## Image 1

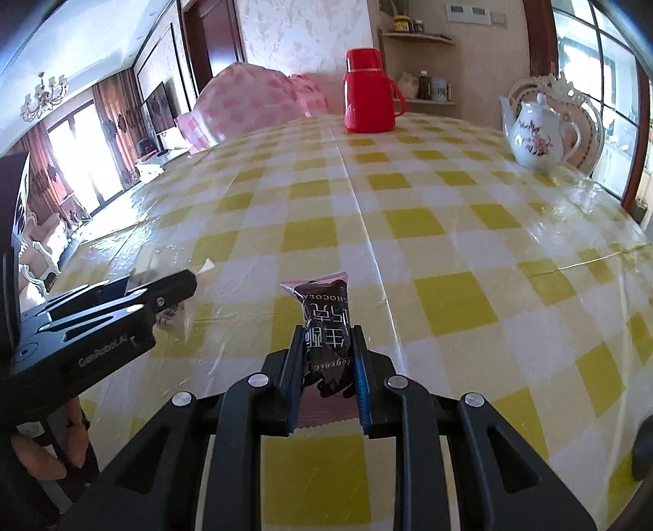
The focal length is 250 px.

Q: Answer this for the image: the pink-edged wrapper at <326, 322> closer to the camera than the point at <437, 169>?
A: yes
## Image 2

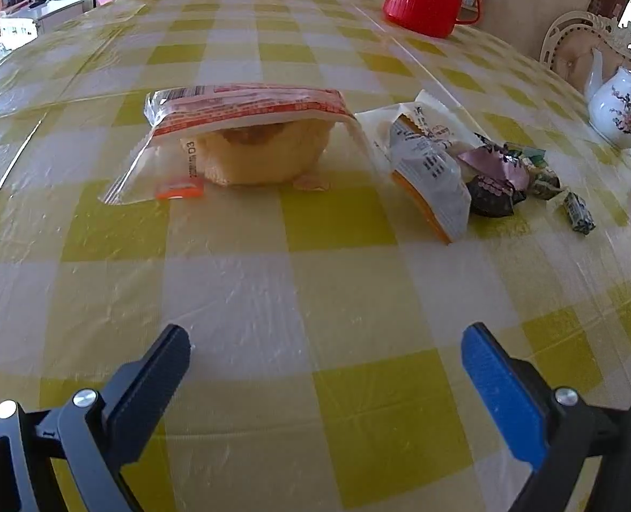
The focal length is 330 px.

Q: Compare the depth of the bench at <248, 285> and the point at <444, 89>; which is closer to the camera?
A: bench at <248, 285>
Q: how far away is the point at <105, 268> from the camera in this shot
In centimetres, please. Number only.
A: 12.8
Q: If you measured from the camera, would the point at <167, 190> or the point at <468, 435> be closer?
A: point at <468, 435>
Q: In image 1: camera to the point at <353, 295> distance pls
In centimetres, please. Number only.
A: 19.3
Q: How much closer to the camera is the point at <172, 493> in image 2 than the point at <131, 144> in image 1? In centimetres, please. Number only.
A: 311.7
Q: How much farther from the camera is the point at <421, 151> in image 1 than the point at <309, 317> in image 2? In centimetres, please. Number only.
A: 29.8
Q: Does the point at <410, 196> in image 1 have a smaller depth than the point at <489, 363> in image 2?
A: no
